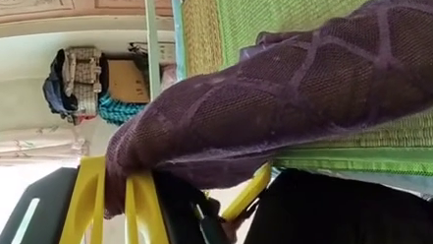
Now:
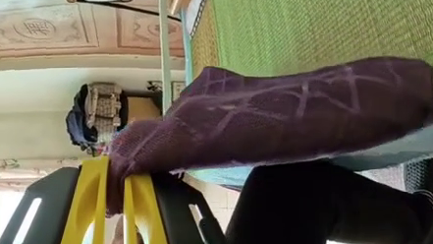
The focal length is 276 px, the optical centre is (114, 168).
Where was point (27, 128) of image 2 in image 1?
[3, 98]
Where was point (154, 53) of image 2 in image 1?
[136, 13]
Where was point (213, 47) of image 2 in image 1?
[212, 16]
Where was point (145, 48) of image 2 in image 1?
[126, 8]
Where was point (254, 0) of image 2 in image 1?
out of view
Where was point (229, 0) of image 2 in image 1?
out of view
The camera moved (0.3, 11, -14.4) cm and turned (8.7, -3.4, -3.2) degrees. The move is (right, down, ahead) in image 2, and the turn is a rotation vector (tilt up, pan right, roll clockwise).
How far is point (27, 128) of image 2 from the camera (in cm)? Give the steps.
In image 1: (3, 98)
Lens distortion: too large to triangulate
Depth by eye ≈ 393.5 cm
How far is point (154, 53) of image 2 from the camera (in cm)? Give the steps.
In image 1: (136, 13)
Lens distortion: too large to triangulate
Depth by eye ≈ 258.6 cm
